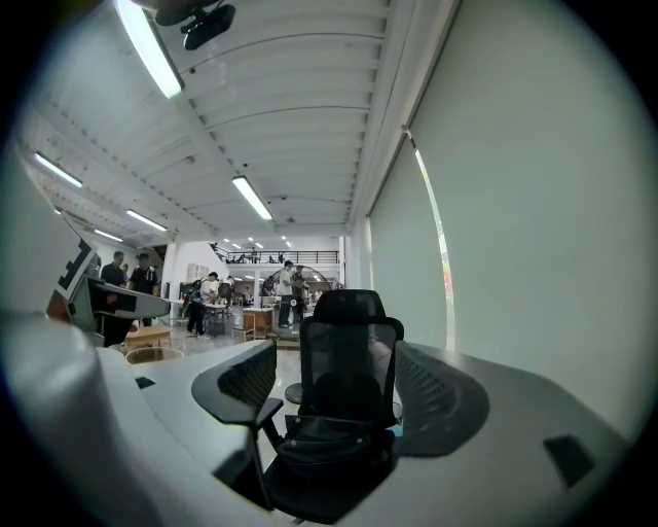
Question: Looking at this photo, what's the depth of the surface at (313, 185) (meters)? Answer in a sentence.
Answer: Seen from the camera, the surface at (313, 185) lies at a depth of 2.54 m.

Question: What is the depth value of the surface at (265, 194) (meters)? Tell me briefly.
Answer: The surface at (265, 194) sits 2.68 m from the camera.

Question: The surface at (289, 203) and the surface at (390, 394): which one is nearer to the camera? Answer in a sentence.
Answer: Checking the surface at (289, 203) against the surface at (390, 394), the one with less depth is the surface at (390, 394).

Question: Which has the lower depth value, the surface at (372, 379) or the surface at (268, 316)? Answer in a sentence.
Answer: Of the surface at (372, 379) and the surface at (268, 316), the camera is closer to the surface at (372, 379).

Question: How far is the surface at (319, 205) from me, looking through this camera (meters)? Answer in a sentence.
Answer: Relative to the camera, the surface at (319, 205) sits at a depth of 3.15 m.

